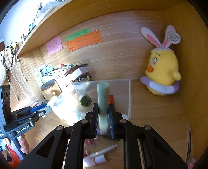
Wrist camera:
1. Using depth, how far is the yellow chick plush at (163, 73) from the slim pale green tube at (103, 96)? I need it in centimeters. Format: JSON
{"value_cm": 21.5}
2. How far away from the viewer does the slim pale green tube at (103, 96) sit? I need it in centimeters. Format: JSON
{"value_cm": 10.1}
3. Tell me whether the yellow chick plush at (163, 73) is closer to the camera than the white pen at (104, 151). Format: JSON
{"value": false}
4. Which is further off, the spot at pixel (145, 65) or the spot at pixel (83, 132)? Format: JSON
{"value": "spot at pixel (145, 65)"}
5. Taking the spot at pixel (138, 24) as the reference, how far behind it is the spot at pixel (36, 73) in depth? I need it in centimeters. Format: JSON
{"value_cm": 7.8}
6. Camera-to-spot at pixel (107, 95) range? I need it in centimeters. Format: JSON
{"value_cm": 10.2}
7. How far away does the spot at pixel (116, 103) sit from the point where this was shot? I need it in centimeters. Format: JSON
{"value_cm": 28.9}
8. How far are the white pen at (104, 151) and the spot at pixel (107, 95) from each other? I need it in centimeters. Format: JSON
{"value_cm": 15.4}
